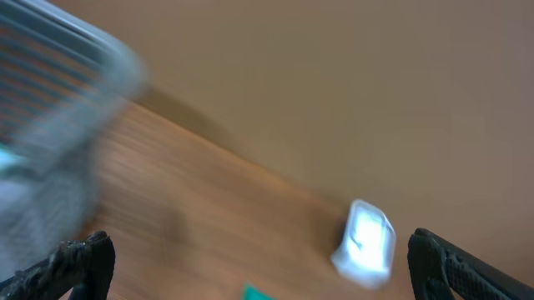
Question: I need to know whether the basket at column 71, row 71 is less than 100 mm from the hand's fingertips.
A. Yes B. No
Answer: B

